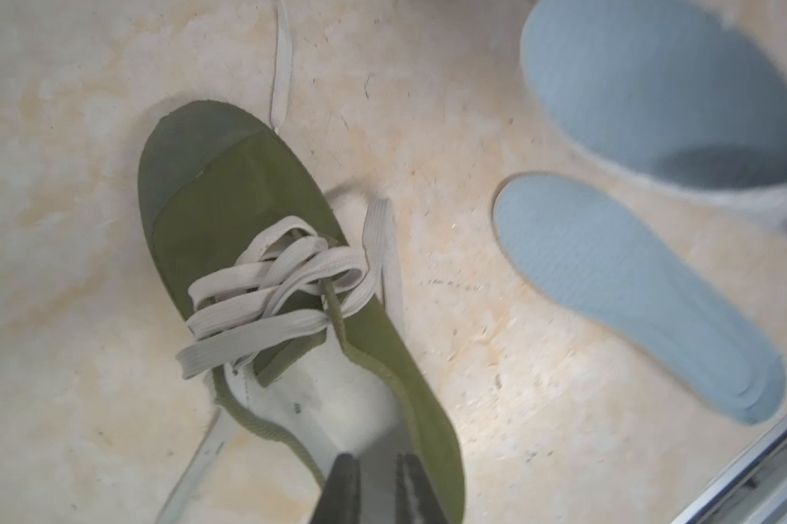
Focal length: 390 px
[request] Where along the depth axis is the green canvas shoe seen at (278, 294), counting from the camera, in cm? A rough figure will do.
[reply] I'd say 16 centimeters.
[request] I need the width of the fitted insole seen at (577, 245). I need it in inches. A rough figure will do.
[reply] 3 inches or so.
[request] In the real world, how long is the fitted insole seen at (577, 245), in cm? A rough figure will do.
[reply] Best guess, 24 centimeters.
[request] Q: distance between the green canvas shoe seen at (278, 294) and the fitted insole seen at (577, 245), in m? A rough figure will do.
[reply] roughly 0.22 meters
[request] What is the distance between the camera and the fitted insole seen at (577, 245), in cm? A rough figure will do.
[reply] The camera is 27 centimeters from the fitted insole seen at (577, 245).
